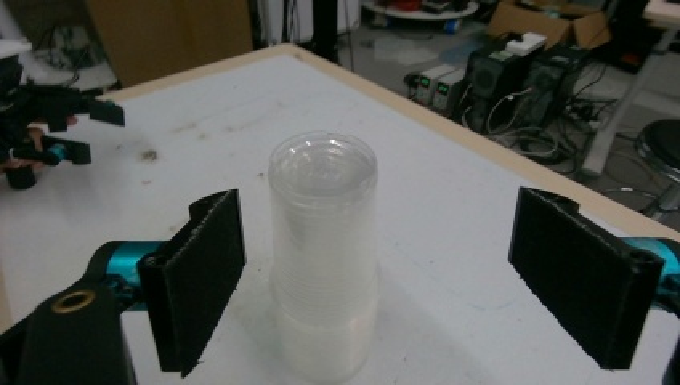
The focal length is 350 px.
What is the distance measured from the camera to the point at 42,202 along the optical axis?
39.3cm

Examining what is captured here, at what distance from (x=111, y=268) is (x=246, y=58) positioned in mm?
741

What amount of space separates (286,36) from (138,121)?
98.7 cm

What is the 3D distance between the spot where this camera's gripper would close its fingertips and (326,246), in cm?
5.6

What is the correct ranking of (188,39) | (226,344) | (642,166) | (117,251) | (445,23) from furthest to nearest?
(445,23) → (188,39) → (642,166) → (226,344) → (117,251)

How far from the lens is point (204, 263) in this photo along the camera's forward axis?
0.258 ft

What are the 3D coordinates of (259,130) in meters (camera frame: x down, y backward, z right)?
(-0.089, -0.504, -0.116)

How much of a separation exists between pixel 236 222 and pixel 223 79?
59.4 cm

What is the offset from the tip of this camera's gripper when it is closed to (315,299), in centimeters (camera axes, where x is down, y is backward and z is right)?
(5.3, -8.1, -2.2)

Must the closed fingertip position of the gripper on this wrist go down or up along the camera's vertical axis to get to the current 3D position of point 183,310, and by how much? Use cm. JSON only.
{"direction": "down", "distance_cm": 1.7}

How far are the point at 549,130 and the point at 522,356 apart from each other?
66.94 inches

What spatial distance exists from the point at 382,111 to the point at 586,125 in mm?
1597

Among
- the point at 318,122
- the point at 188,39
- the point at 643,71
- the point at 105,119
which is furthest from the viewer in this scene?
the point at 188,39

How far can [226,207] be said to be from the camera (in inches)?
3.60

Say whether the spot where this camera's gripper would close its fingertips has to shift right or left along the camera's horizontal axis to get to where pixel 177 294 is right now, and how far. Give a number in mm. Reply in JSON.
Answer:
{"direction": "left", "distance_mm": 40}

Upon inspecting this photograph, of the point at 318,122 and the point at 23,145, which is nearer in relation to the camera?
the point at 23,145

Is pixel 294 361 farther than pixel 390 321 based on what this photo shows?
No

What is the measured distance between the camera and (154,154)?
1.506 feet

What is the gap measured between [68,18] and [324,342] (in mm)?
2727

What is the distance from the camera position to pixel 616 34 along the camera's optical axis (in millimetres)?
2063

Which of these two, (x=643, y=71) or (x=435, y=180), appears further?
(x=643, y=71)

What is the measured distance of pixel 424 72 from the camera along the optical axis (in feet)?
6.056

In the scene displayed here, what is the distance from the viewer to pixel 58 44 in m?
2.034

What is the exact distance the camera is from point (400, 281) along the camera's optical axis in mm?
320

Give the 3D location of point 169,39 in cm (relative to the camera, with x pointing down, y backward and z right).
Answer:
(-76.6, -173.6, -85.4)

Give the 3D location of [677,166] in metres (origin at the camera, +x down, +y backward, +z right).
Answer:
(-0.059, -0.781, 0.761)

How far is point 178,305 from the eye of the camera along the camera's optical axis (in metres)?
0.068
